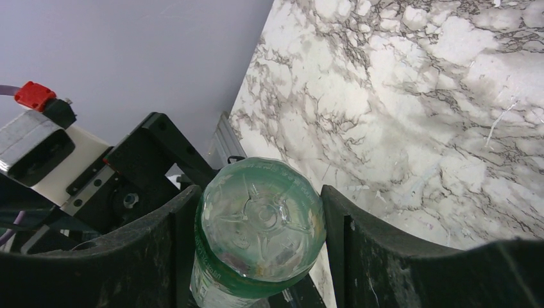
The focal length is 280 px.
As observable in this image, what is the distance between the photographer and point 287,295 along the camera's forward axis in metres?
0.46

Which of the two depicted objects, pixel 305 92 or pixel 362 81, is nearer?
pixel 362 81

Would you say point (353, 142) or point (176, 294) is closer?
point (176, 294)

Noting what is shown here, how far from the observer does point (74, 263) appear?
50 millimetres

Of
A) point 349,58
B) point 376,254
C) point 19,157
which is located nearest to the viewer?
point 376,254

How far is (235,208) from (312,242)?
0.125ft

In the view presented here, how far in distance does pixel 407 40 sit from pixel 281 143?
10.75 inches

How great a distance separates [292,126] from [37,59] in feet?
1.75

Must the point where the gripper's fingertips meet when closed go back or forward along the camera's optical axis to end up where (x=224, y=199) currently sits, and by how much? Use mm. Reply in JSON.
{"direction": "back", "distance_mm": 26}

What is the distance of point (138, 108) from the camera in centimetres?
69.1

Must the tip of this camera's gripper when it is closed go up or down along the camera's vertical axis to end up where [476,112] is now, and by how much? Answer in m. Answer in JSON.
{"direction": "up", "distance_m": 0.059}

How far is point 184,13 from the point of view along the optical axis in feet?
1.99

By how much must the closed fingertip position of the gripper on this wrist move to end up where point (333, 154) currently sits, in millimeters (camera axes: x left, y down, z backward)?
(-95, -20, -265)

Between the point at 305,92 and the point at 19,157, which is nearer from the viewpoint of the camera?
the point at 19,157

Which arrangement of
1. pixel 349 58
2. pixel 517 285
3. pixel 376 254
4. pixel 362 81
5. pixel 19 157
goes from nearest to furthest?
pixel 517 285 < pixel 376 254 < pixel 19 157 < pixel 362 81 < pixel 349 58

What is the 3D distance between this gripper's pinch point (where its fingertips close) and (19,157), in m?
0.15

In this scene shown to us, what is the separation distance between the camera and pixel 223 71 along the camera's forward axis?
2.358ft

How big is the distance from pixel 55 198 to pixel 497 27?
1.320ft

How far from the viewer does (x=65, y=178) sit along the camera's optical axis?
20.8 centimetres

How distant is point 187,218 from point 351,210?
6.7 centimetres

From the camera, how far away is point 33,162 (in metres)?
0.18

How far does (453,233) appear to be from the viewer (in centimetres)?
26.5

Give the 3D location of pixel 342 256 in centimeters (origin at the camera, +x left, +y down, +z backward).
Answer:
(-2.6, 3.8, -10.4)

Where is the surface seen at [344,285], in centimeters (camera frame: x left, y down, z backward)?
(-2.6, 4.8, -10.2)

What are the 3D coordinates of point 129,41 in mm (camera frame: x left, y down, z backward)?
(314, -249, -598)

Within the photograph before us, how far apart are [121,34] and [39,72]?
0.602 ft

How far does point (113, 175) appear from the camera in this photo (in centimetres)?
22.9
